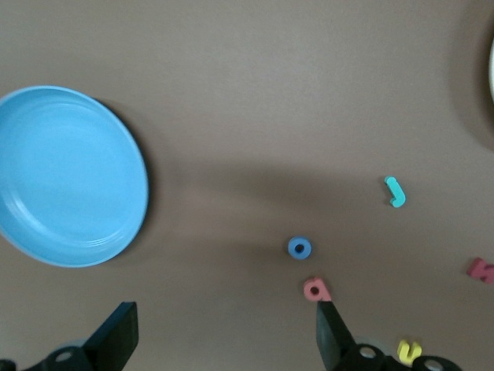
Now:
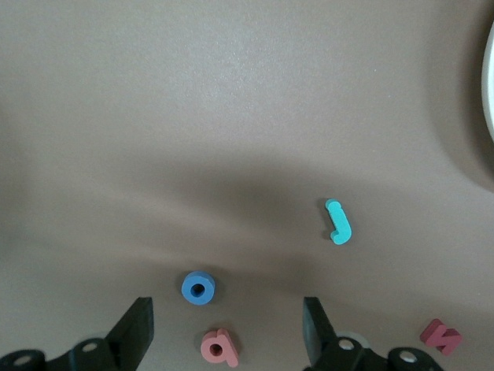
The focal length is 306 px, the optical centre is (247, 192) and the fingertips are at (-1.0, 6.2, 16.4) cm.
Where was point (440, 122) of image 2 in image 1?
[463, 113]
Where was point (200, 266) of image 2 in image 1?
[299, 232]
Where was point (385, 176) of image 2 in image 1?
[426, 155]
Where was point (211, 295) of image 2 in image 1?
[310, 251]
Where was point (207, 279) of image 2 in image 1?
[305, 240]
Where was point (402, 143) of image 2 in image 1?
[436, 131]
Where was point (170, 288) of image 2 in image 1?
[279, 249]
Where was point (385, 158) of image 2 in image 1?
[425, 143]
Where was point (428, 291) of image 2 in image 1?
[468, 236]
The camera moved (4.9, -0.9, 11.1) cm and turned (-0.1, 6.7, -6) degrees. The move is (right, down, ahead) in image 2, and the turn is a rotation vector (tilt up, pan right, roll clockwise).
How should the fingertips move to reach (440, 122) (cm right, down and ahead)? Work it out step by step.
In image 1: (463, 113)
Lens distortion: small
With the camera's turn undone = (463, 113) rotated by (0.1, -6.7, 6) degrees = (420, 138)
Disparity in x = 420 - 440 = -20 px
Pixels from centre = 420 - 247 = 173 px
Depth = (focal length * move right - pixels from centre * move ahead) / disparity = (306 * 4.9 - 173 * 11.1) / (-20) = (1499.4 - 1920.3) / (-20) = -420.9 / (-20) = 21.0 cm
Right of the camera: about 13.5 cm
Down from the camera: about -4.9 cm
From the fingertips = (right, down, depth) - fingertips = (13.5, -4.9, 21.0) - (-1.0, 6.2, 16.4) = (14.5, -11.1, 4.6) cm
Would the fingertips close on that exact spot? no
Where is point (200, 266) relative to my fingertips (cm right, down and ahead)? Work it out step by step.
In image 1: (299, 232)
Lens distortion: small
With the camera's turn undone = (299, 232) rotated by (0.1, -6.7, 6) degrees = (258, 234)
Disparity in x = 258 - 200 = 58 px
Pixels from centre = 258 - 247 = 11 px
Depth = (focal length * move right - pixels from centre * move ahead) / disparity = (306 * 4.9 - 11 * 11.1) / 58 = (1499.4 - 122.1) / 58 = 1377.3 / 58 = 23.7 cm
Right of the camera = (x - centre x) * depth / focal length = (200 - 247) * 23.7 / 306 = -3.6 cm
Down from the camera = (y - centre y) * depth / focal length = (266 - 192) * 23.7 / 306 = 5.7 cm
From the fingertips = (right, down, depth) - fingertips = (-3.6, 5.7, 23.7) - (-1.0, 6.2, 16.4) = (-2.6, -0.5, 7.3) cm
Would the fingertips close on that exact spot? no
